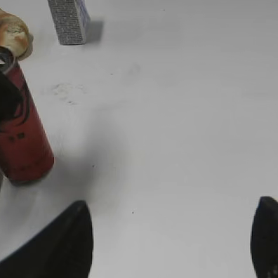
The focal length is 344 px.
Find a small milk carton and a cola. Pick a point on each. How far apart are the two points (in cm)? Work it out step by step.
Small milk carton: pixel (69, 20), depth: about 52.1 cm
Cola: pixel (15, 134), depth: about 33.5 cm
Difference across the image: about 18.4 cm
Depth difference = 52.1 - 33.5 = 18.6 cm
Straight-line distance = sqrt(difference across the image^2 + depth difference^2) = sqrt(18.4^2 + 18.6^2) = 26.2 cm
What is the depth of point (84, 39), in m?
0.556
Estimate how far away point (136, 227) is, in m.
0.355
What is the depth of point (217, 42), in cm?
54.0
